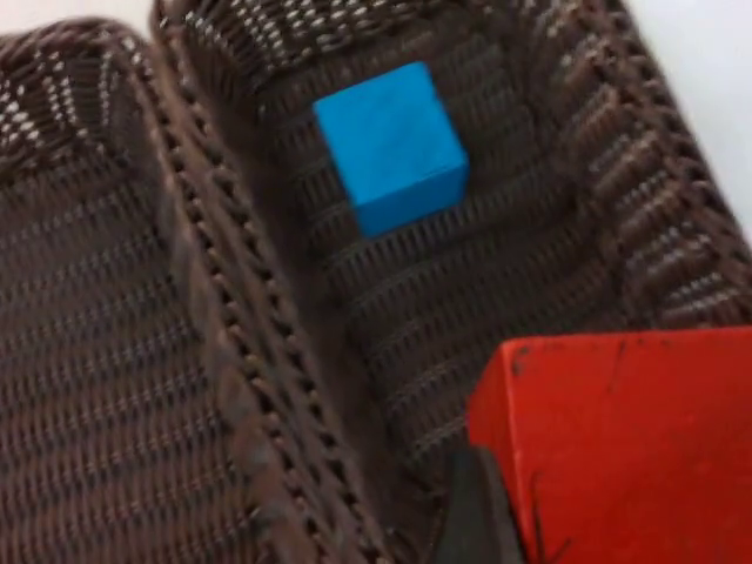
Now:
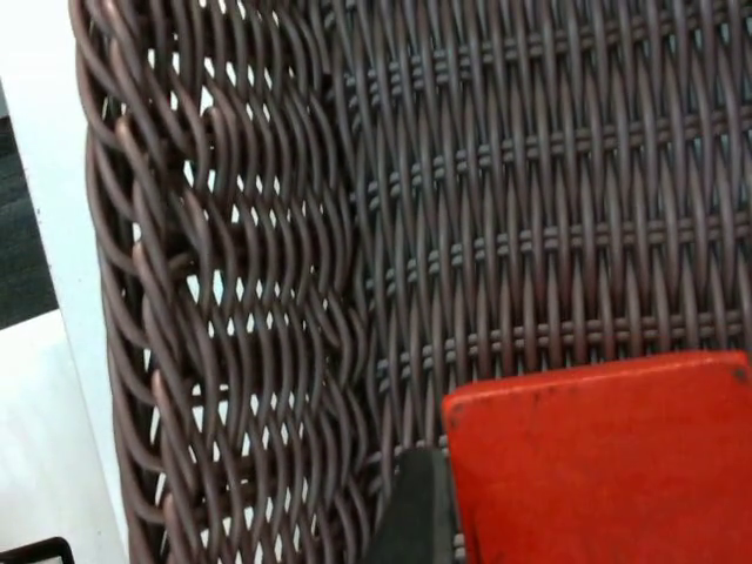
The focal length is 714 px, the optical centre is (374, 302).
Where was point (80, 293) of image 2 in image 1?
out of view
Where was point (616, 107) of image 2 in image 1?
[55, 314]
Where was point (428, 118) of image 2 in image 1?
out of view
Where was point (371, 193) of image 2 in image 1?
out of view
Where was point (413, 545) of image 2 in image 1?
on the gripper
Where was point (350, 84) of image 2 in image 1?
out of view
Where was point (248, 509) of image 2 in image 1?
out of view
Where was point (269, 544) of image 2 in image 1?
out of view
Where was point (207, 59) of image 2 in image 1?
out of view
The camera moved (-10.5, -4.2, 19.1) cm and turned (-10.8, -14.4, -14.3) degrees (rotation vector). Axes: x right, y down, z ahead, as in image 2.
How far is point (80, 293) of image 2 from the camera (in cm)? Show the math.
Match in image 1: out of view, so can't triangulate
Estimated depth ≈ 20.4 cm
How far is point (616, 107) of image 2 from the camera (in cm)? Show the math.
Match in image 1: (55, 314)
Lens distortion: small
With the camera's turn undone = (55, 314) rotated by (10.8, 14.4, 14.3) degrees = (269, 129)
Disparity in x = 269 - 616 = -347 px
Pixels from centre = 269 - 374 = -105 px
Depth = (focal length * move right - pixels from centre * move ahead) / disparity = (714 * (-10.5) - (-105) * 19.1) / (-347) = (-7497 - (-2005.5)) / (-347) = -5491.5 / (-347) = 15.8 cm
